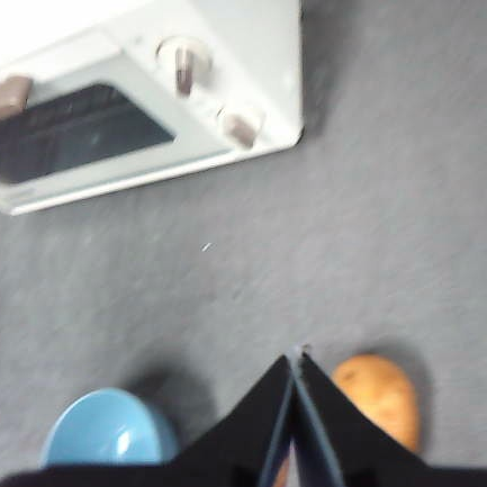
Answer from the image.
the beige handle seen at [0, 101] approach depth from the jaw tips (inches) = 10.6
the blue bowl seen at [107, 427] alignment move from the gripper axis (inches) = 6.6 left, 8.7 down
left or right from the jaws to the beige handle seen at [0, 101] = left
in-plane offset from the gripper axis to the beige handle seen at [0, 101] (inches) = 8.4 left, 2.0 up
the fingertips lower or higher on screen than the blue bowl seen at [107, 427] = higher
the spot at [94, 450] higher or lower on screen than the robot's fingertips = lower
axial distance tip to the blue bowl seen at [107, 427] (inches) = 10.0
